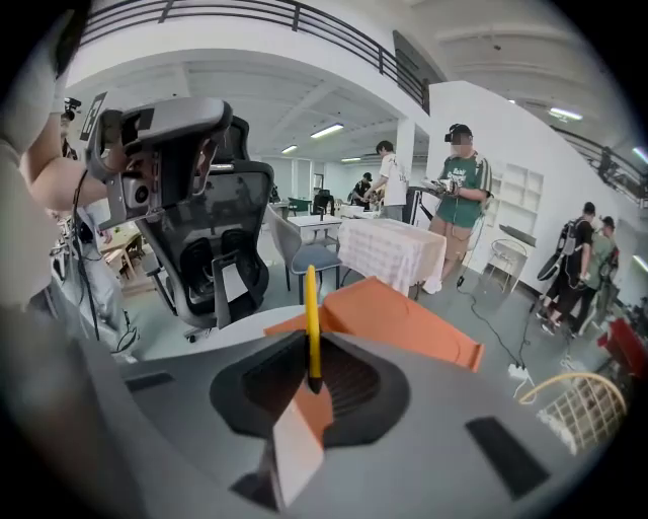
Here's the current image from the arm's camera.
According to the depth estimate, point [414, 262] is 84.0 cm from the camera.
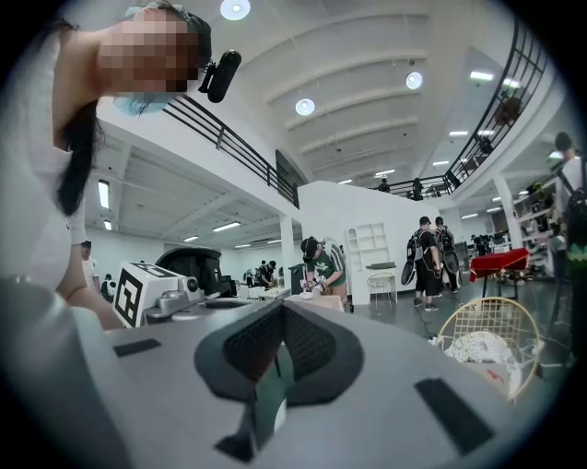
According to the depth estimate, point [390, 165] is 502.8 cm from the camera.
